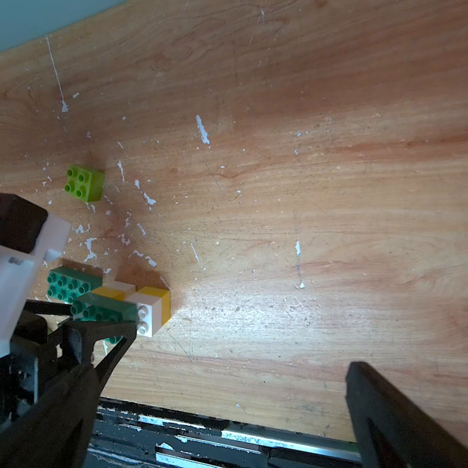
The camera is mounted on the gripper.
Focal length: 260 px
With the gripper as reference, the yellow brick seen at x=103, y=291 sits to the left.
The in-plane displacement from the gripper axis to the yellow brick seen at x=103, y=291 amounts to 126 mm left and 91 mm down.
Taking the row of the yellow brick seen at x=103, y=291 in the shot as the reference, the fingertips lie below it.
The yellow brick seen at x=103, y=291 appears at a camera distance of 276 mm.
